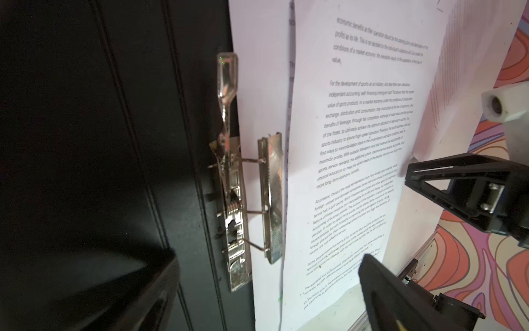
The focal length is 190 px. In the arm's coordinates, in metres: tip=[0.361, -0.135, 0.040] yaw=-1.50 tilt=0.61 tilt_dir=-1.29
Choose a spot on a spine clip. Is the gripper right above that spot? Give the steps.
Spine clip: at (237, 200)
Going straight down, the gripper lands at: (242, 240)
Error right in the picture ≈ -0.002 m
Error up in the picture ≈ 0.028 m
Picture right, in the arm's axes = (cos(yaw), sin(yaw)) = (cos(-1.50), sin(-1.50)) = (0.071, -0.997)
Picture up, in the arm's axes = (-sin(yaw), cos(yaw)) = (0.997, 0.071)
Move = error right × picture right + error up × picture up = -0.002 × (0.071, -0.997) + 0.028 × (0.997, 0.071) = (0.028, 0.004) m
Goal = tip + move = (0.361, -0.135) + (0.028, 0.004) = (0.389, -0.131) m
Length of the move = √(0.028² + 0.004²) = 0.028 m
Lined up (within 0.02 m)? 0.028 ≥ 0.02, so no
